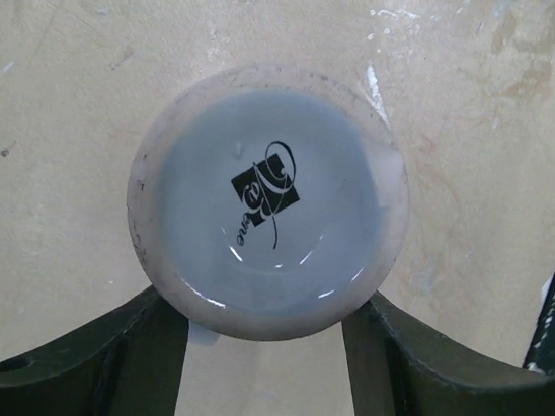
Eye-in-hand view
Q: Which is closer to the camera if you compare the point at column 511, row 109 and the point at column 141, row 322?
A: point at column 141, row 322
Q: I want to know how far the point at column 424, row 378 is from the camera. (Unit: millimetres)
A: 63
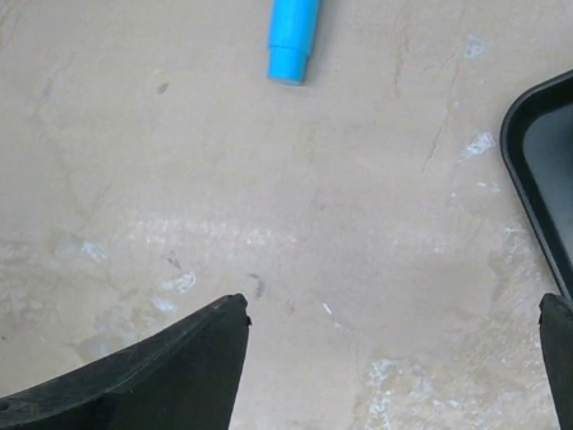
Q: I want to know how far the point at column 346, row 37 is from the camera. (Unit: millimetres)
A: 408
